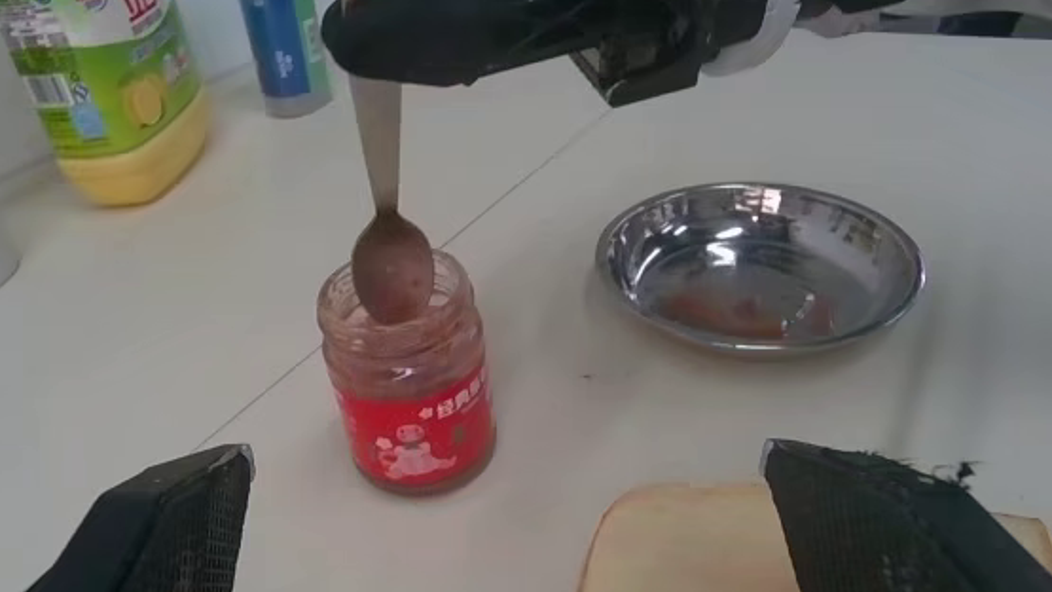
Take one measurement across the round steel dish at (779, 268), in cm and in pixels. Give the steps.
Actual size ≈ 13.4 cm
Edges: (603, 268), (922, 268)
Size in the image = 922 - 603 = 319 px
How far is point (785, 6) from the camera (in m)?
0.175
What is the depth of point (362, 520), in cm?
28.0
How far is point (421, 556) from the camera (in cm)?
26.4
